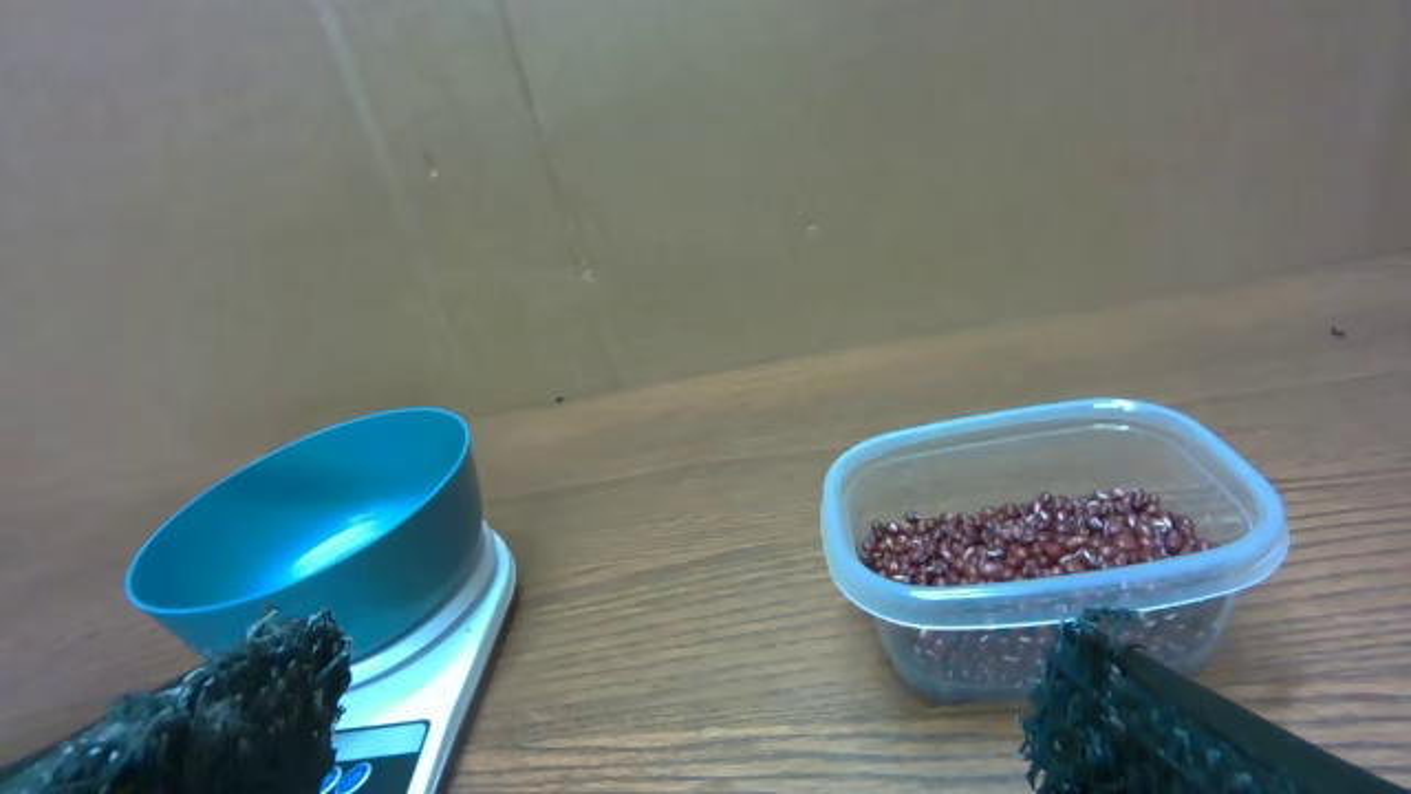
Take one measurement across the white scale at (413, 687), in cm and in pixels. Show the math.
Actual size ≈ 4.9 cm
Edges: (383, 651), (476, 690)
Size in pixels = √((476 - 383)² + (690 - 651)²) = 101 px
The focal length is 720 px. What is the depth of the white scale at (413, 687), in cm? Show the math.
Distance = focal length · actual size / size in pixels = 720 · 4.9 / 101 = 34.9 cm
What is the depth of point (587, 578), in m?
0.41
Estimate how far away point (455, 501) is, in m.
0.35
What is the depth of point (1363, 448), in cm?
36.0
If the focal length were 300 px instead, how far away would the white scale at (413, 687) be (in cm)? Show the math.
Distance = focal length · actual size / size in pixels = 300 · 4.9 / 101 = 14.6 cm
